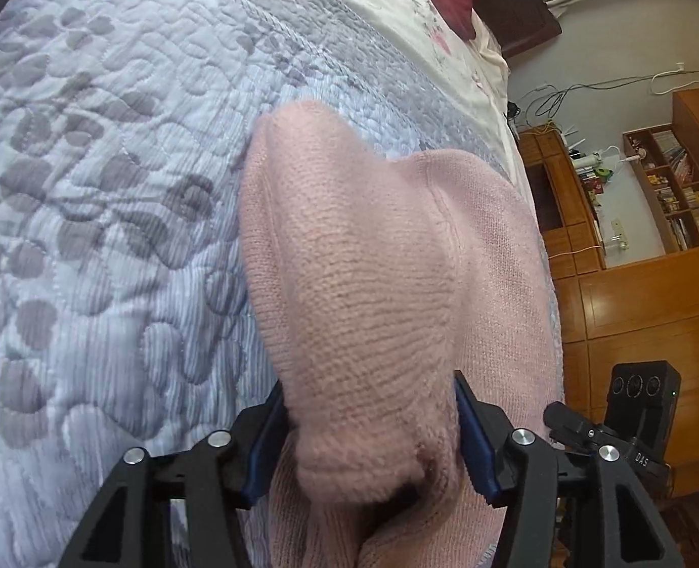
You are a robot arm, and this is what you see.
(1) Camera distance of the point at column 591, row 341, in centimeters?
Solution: Approximately 126 cm
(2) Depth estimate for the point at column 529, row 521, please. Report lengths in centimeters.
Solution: Approximately 4 cm
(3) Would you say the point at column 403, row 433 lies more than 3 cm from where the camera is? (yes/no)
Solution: Yes
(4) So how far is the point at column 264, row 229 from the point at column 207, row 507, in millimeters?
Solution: Approximately 80 mm
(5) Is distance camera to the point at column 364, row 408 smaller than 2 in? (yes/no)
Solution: No
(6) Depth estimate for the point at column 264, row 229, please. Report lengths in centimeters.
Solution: Approximately 10 cm
